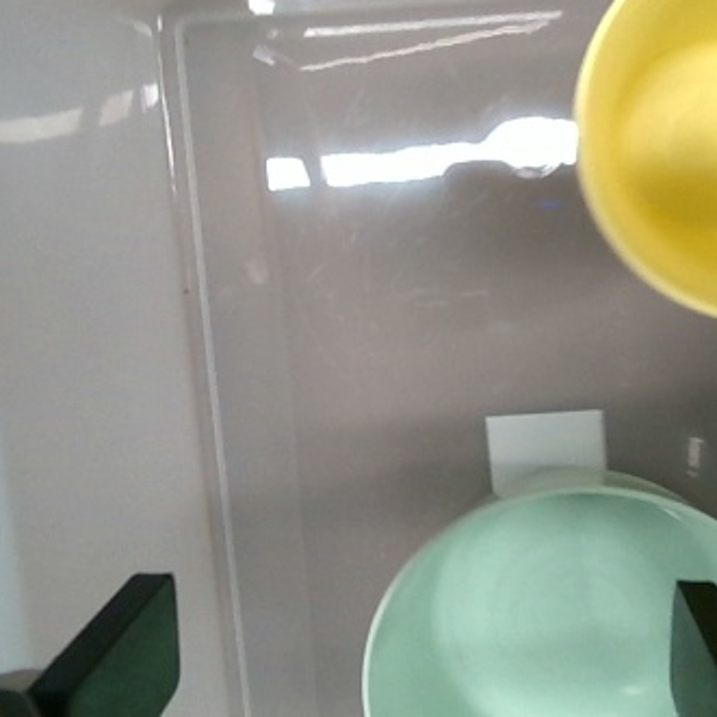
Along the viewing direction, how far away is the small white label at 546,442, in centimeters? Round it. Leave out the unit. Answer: 26
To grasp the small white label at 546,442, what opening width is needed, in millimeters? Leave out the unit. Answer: 21
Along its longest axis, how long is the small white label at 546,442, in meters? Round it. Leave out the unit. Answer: 0.04
